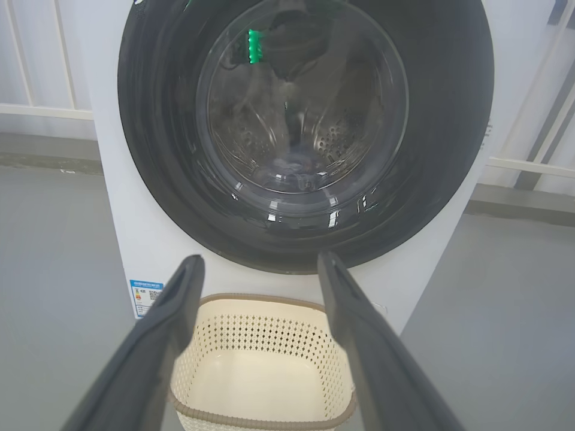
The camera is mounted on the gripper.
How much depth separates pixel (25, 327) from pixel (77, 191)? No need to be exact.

42 cm.

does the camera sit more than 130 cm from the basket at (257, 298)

No.

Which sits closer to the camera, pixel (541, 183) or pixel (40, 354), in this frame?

Pixel (40, 354).

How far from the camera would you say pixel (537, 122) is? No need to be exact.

120 cm.

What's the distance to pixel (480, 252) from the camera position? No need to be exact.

101 cm.

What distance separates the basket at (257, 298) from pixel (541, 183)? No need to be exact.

144 cm.

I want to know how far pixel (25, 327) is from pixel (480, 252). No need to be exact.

124 cm.

